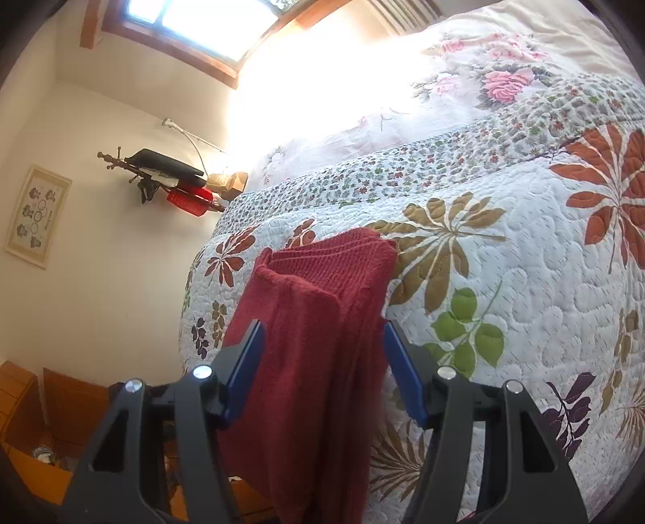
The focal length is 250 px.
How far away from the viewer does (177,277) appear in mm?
2133

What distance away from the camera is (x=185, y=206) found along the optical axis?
2061 millimetres

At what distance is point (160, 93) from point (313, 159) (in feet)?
7.179

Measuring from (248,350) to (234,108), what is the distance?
98.75 inches

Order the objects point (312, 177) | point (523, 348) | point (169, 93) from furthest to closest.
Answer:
point (169, 93)
point (312, 177)
point (523, 348)

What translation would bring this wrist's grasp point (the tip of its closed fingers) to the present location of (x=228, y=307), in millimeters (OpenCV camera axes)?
(-168, 39, 277)

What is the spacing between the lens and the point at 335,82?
37.77 inches

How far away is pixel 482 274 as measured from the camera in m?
0.139

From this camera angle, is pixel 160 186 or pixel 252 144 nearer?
pixel 160 186

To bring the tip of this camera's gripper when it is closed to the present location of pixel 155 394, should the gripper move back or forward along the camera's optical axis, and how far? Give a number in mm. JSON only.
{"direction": "back", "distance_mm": 67}

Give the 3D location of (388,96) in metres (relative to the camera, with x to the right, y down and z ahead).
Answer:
(0.209, -0.543, 0.644)

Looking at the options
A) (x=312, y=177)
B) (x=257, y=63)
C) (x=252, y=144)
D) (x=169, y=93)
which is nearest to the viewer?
(x=312, y=177)

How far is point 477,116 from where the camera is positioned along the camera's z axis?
0.402 meters

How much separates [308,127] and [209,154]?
1953 millimetres

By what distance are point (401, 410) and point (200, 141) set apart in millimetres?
2947

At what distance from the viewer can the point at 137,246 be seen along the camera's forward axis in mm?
1841

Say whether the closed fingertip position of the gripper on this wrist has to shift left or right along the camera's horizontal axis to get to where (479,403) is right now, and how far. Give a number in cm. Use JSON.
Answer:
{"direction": "right", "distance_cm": 5.0}

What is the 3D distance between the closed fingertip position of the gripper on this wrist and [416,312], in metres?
0.072

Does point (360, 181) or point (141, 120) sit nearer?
point (360, 181)

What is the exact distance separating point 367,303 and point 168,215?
2.530 meters

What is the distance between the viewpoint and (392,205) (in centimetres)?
27.3

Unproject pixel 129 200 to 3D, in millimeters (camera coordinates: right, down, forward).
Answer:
(-1852, -607, 1761)

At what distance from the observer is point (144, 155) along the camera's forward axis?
60.05 inches

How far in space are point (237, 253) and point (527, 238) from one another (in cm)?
41.1

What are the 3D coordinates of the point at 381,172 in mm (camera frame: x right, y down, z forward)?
(87, -139, 349)

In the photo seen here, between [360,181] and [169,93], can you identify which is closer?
[360,181]

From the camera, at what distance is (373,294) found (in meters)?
0.159
